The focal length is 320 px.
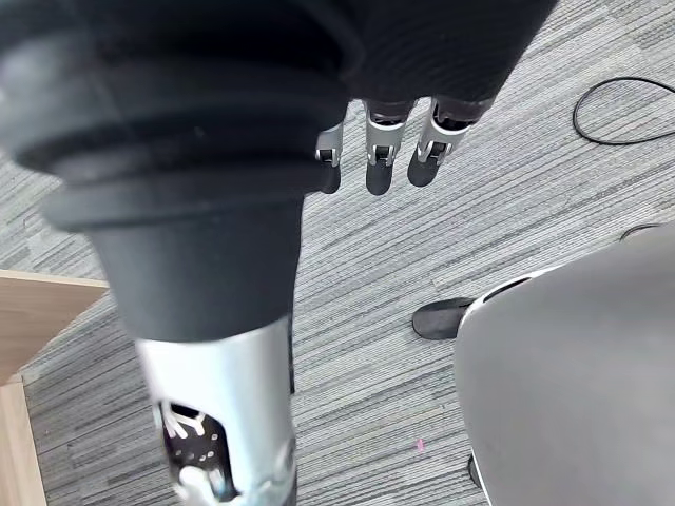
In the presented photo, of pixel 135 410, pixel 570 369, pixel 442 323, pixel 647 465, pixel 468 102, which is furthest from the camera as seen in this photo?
pixel 135 410

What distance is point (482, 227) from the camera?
0.582 meters

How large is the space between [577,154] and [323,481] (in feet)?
2.505

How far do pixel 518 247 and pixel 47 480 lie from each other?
127.5 cm

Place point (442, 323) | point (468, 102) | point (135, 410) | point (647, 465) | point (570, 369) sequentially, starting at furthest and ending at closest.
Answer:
1. point (135, 410)
2. point (442, 323)
3. point (570, 369)
4. point (647, 465)
5. point (468, 102)

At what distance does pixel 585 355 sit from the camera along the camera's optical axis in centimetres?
14.9

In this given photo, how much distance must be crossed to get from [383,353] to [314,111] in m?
0.606

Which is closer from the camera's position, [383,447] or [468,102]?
[468,102]

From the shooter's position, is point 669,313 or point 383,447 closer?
point 669,313

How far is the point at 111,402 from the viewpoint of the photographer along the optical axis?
0.793m

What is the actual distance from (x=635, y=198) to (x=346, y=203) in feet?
1.626

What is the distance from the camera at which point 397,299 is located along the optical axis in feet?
2.017

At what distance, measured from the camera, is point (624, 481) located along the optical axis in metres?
0.127

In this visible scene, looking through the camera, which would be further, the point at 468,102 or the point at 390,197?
the point at 390,197

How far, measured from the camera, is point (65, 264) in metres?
0.899

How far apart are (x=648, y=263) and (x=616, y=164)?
536 millimetres

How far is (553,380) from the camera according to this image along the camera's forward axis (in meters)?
0.155

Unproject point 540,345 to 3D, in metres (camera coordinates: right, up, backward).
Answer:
(0.110, -0.041, -0.164)

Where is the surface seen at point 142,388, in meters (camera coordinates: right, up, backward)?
(-0.455, -0.299, -0.771)

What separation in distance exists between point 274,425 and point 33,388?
1217mm

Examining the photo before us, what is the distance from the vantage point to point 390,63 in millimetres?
61

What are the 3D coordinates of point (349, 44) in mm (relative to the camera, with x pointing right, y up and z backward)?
(3, 36, -52)

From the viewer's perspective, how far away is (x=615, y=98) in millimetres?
540
